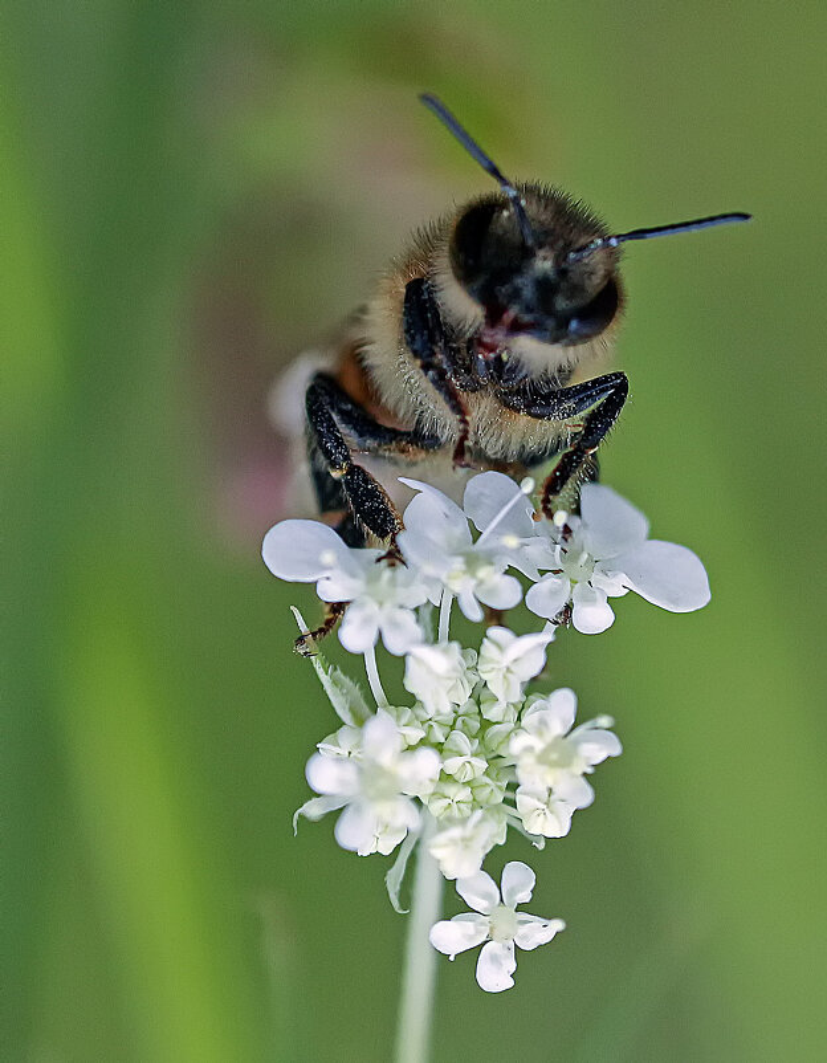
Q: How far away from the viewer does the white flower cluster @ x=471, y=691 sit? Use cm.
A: 4.1
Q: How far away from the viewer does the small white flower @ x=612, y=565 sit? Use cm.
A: 4.3
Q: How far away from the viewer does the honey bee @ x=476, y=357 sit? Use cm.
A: 4.3
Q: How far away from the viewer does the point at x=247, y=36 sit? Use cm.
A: 5.6
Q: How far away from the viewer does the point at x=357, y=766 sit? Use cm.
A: 3.9
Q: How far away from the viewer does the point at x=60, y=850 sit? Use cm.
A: 5.4
